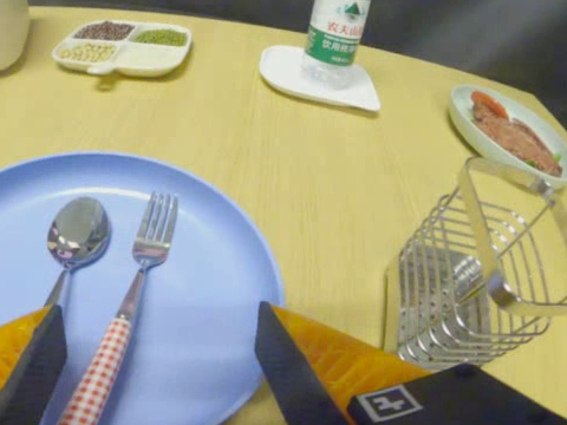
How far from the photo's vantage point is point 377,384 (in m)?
0.100

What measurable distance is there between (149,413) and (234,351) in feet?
0.185

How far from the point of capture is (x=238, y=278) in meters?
0.221

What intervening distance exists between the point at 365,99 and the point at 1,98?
0.406 m

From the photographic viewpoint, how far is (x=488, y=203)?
35.3cm

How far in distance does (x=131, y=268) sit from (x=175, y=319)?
4.5 centimetres

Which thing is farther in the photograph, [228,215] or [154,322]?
[228,215]

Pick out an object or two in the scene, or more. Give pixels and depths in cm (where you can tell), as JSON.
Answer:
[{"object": "wire cutlery holder", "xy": [482, 270]}, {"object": "water bottle", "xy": [341, 2]}, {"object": "fork", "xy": [122, 312], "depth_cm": 17.7}, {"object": "white coaster", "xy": [281, 71], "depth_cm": 44.3}, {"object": "metal spoon", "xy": [77, 235], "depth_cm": 20.9}]

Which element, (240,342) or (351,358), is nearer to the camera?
(351,358)

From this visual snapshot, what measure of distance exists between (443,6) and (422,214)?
52.4 cm

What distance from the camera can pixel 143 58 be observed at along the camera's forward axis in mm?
382

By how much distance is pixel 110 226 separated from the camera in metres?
0.227

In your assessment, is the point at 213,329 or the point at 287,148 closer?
the point at 213,329

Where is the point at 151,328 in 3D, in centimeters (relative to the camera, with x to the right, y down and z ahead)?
(-6.6, 7.4, 19.2)

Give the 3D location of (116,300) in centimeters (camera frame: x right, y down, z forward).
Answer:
(-8.9, 5.9, 19.7)

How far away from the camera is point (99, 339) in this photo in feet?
0.583

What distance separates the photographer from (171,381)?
17.1cm

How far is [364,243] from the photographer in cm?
28.2
